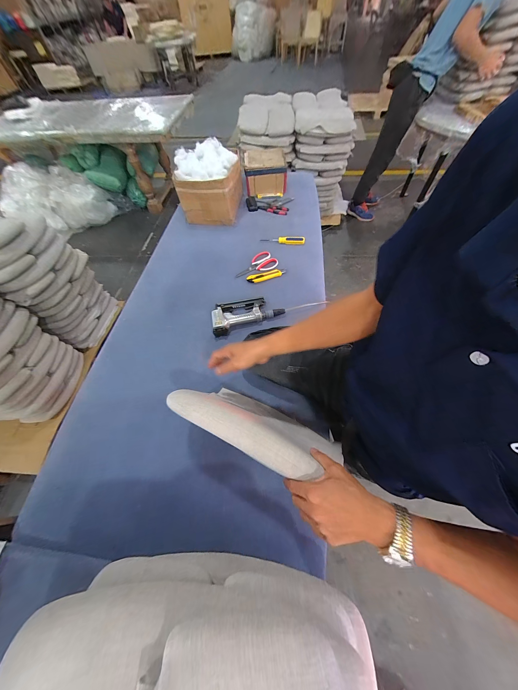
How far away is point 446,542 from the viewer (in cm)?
25.2

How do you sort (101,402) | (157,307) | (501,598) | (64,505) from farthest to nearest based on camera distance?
(157,307), (101,402), (64,505), (501,598)

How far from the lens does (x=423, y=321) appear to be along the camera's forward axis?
0.745 feet

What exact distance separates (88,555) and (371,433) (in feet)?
2.04

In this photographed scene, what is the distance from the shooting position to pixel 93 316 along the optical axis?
5.055ft

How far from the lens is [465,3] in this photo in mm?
1216

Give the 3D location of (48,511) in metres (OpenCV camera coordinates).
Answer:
(-0.491, 0.389, 0.509)

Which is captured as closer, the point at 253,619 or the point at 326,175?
the point at 253,619

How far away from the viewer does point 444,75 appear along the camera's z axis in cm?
148.5

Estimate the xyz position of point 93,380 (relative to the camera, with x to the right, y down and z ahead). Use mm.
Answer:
(-511, 110, 672)

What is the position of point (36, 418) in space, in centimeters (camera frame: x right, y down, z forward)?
(-125.4, 41.8, 122.8)

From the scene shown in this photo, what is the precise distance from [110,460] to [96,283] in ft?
4.68

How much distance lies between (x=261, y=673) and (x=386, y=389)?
330 mm

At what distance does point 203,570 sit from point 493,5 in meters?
2.80

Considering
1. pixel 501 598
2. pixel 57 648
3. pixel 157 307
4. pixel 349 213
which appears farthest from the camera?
pixel 349 213

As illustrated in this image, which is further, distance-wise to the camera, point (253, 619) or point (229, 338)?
point (229, 338)

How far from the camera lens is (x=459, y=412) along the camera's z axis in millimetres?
199

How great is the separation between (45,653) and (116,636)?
78mm

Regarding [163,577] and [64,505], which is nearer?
[163,577]

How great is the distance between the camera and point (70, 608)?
28.2cm

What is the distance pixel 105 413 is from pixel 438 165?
2.59 metres

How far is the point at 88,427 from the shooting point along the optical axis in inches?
23.23

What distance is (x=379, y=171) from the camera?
6.594ft
